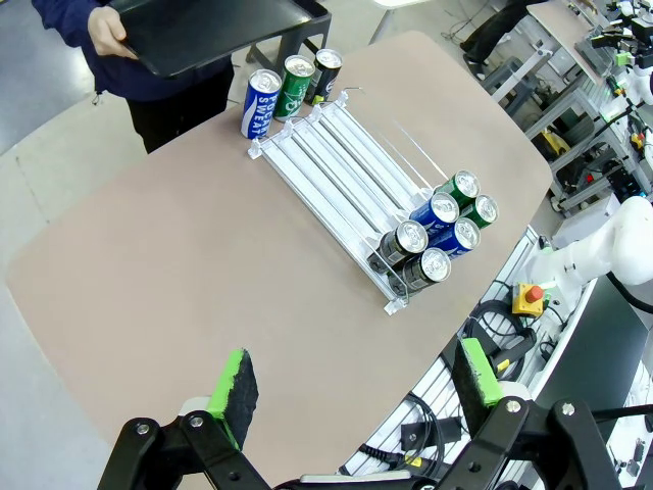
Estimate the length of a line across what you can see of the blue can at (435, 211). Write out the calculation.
Physical size ≈ 5.0 cm
Edge pixels: (427, 202), (448, 227)
Size in the image = √((448 − 427)² + (227 − 202)²) = 33 px
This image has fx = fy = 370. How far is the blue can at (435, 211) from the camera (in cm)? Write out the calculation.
Distance = focal length × physical size / size in the image = 370 × 5.0 / 33 = 56.1 cm
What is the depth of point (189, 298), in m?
0.529
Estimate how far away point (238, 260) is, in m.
0.570
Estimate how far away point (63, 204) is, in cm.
131.4
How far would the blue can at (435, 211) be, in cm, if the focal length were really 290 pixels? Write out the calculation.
Distance = focal length × physical size / size in the image = 290 × 5.0 / 33 = 43.9 cm
